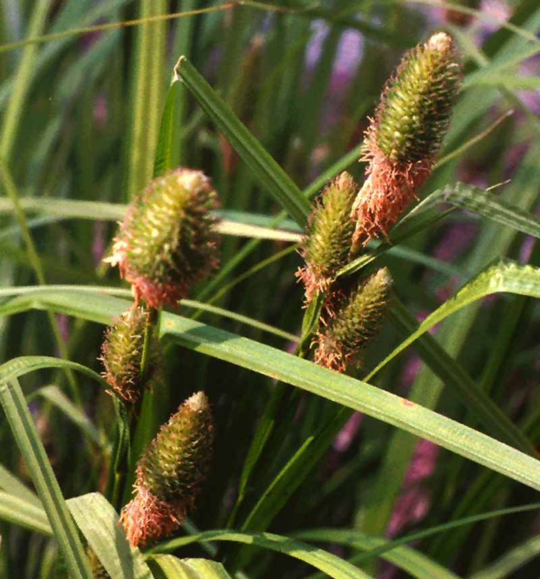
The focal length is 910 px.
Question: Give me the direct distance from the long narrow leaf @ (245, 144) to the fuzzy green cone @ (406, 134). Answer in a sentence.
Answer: The estimated distance from the fuzzy green cone @ (406, 134) to the long narrow leaf @ (245, 144) is 2.8 cm.

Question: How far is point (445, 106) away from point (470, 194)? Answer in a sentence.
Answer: The actual distance between point (445, 106) and point (470, 194) is close to 1.4 cm.

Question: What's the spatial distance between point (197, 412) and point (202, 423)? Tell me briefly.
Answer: Straight-line distance, point (197, 412) to point (202, 423): 0.2 cm.

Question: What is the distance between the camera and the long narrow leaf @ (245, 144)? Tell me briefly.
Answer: The long narrow leaf @ (245, 144) sits 15.1 cm from the camera.

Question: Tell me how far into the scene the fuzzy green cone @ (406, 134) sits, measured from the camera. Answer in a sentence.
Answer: The distance from the camera to the fuzzy green cone @ (406, 134) is 13.8 cm.

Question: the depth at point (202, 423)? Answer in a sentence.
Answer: From the look of it, point (202, 423) is 14.3 cm from the camera.

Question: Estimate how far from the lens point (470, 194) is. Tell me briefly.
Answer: The distance between the lens and point (470, 194) is 14.1 cm.

